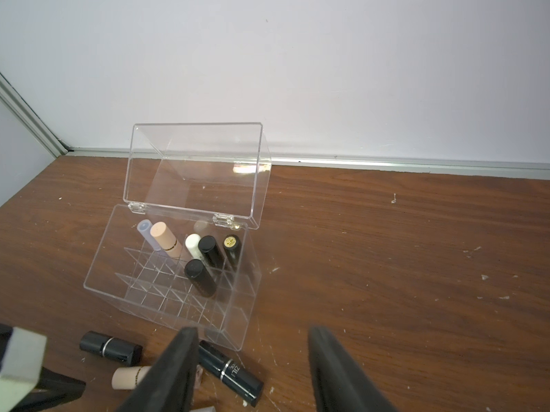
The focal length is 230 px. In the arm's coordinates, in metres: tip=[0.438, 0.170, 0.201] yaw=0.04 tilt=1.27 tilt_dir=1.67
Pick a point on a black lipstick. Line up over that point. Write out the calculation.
Black lipstick: at (230, 371)
Where the gripper would land: (278, 408)
Offset right in the picture ~ -0.044 m
Offset up in the picture ~ 0.026 m
Picture right, in the arm's axes = (cos(yaw), sin(yaw)) = (cos(0.04), sin(0.04)) = (0.999, 0.040)
Picture up, in the arm's axes = (-sin(yaw), cos(yaw)) = (-0.040, 0.999)
Move = offset right * picture right + offset up * picture up = -0.044 * (0.999, 0.040) + 0.026 * (-0.040, 0.999) = (-0.045, 0.024) m
Target = tip + move = (0.438, 0.170) + (-0.045, 0.024) = (0.393, 0.194) m
Distance to move = sqrt((-0.045)**2 + 0.024**2) = 0.051 m
Already lined up (within 0.02 m)? 0.051 >= 0.02, so no
